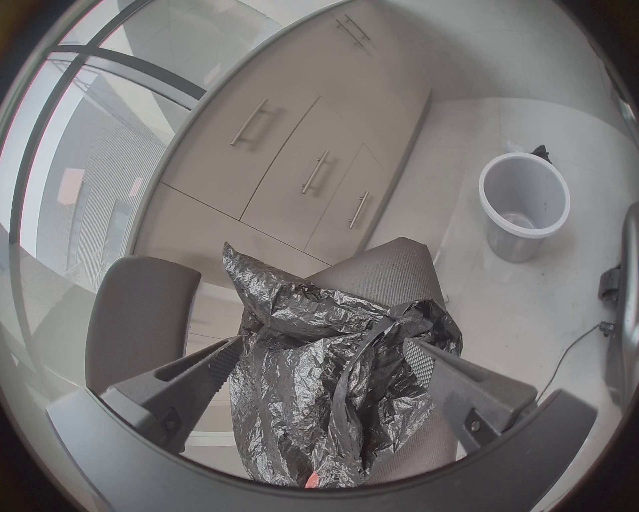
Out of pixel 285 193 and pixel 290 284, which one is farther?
pixel 285 193

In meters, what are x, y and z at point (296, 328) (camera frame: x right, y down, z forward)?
(-0.030, 0.095, 0.214)

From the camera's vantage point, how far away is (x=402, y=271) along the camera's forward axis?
188 millimetres

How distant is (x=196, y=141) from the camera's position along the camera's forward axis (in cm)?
29.4

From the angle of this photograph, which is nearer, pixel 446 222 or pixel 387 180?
pixel 446 222

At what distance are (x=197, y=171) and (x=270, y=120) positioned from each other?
224mm

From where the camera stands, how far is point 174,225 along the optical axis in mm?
329

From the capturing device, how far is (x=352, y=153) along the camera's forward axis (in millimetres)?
537

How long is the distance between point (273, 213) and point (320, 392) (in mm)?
425

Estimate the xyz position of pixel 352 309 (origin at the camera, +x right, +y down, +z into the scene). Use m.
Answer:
(0.041, 0.065, 0.203)

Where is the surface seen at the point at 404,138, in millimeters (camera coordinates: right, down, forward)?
(402, -551, 655)

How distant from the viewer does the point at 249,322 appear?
13.26 inches

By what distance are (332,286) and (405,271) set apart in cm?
10.8

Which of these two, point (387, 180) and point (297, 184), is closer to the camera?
point (297, 184)

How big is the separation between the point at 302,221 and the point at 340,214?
15.0 centimetres

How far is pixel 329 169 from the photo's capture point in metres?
0.512

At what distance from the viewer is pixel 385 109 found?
1.792ft

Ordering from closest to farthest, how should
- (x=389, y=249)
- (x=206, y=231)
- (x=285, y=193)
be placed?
1. (x=389, y=249)
2. (x=206, y=231)
3. (x=285, y=193)

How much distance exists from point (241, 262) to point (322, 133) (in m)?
0.447

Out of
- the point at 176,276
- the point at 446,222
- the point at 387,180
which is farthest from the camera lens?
the point at 387,180

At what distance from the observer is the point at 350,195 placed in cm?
59.0

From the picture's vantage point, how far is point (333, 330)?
0.199 metres

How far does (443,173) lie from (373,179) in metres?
0.351
